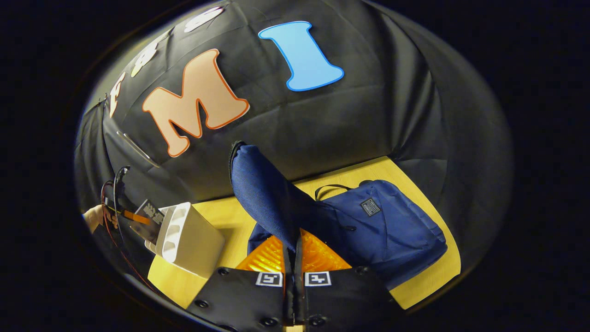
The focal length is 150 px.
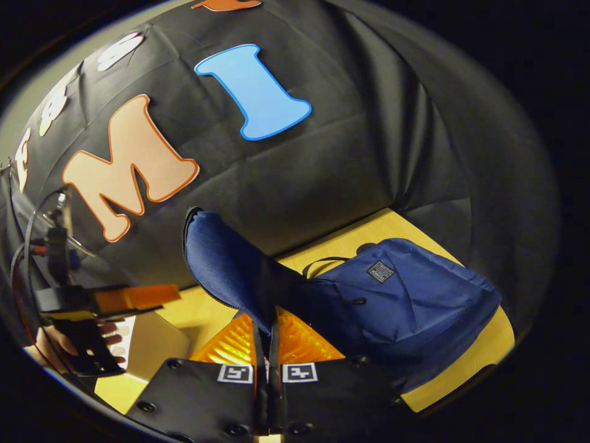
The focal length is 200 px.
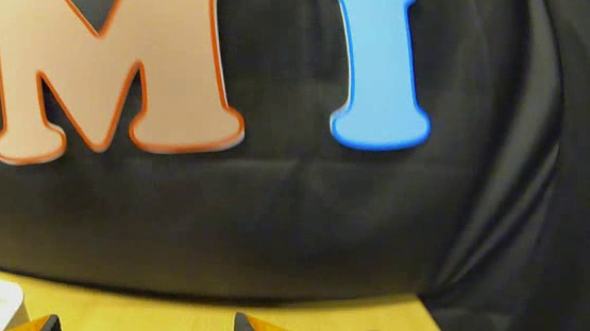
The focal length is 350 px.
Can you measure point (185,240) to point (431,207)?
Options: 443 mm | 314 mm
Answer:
443 mm
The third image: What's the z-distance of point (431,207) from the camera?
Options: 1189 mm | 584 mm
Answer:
584 mm
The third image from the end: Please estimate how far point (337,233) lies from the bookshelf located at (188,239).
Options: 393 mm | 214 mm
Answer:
393 mm
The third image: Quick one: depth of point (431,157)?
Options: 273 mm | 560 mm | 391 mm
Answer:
560 mm
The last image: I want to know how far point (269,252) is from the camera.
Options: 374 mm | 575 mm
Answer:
575 mm
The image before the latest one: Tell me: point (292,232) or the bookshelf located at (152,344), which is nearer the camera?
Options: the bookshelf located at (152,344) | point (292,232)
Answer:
the bookshelf located at (152,344)
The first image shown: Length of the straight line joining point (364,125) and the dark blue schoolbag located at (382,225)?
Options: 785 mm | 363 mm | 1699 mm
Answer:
363 mm
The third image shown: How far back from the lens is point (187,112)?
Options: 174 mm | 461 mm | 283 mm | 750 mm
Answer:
461 mm
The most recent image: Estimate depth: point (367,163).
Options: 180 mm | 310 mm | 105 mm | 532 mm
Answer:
532 mm
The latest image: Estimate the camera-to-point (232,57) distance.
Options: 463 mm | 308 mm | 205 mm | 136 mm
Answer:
463 mm
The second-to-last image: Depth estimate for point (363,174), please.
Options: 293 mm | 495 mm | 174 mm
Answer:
495 mm
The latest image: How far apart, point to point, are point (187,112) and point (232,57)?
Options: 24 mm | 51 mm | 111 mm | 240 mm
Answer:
111 mm
